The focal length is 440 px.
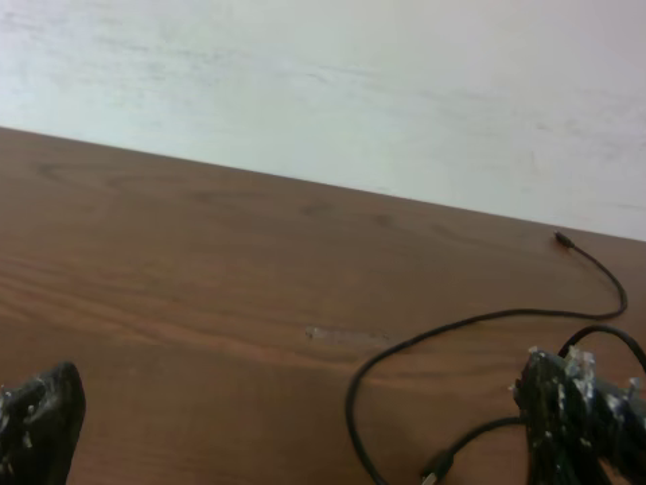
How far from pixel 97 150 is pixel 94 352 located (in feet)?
1.240

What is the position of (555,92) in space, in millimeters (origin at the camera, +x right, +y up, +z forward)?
(287, 187, 560)

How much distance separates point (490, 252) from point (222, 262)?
32.3 cm

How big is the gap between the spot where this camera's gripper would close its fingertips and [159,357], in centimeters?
24.2

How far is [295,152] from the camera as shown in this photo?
1.975 feet

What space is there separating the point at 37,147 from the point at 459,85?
55.5 cm

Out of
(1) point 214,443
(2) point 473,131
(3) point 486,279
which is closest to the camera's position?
(1) point 214,443

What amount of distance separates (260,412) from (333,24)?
44.3 cm

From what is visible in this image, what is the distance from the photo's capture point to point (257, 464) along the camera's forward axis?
0.255m

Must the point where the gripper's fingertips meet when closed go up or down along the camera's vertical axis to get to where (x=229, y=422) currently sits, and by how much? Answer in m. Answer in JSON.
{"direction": "down", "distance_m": 0.080}

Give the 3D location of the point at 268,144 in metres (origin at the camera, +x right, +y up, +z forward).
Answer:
(-0.076, 0.134, 0.596)

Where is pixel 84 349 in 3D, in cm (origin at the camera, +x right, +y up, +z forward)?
(-16.9, -7.6, 29.6)

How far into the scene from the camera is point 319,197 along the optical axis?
583 millimetres

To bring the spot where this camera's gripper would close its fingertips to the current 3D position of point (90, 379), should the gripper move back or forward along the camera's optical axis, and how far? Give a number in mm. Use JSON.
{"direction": "forward", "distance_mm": 183}

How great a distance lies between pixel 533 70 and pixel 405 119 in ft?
0.522

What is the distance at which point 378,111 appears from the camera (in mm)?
572

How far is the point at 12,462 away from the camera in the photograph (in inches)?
2.77

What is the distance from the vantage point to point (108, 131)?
589mm

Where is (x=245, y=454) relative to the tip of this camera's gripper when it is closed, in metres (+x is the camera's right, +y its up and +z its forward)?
(-0.039, -0.093, 0.164)

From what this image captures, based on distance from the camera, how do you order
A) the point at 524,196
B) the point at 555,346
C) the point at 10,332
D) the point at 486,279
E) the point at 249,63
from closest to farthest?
the point at 10,332
the point at 555,346
the point at 486,279
the point at 249,63
the point at 524,196

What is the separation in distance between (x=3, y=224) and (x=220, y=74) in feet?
1.002

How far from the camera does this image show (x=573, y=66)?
1.789 feet

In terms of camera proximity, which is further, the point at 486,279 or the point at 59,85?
the point at 59,85

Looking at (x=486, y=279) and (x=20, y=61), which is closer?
(x=486, y=279)

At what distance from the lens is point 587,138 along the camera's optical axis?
1.929 ft

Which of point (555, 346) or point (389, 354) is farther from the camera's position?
point (555, 346)

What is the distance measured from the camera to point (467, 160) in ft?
1.986
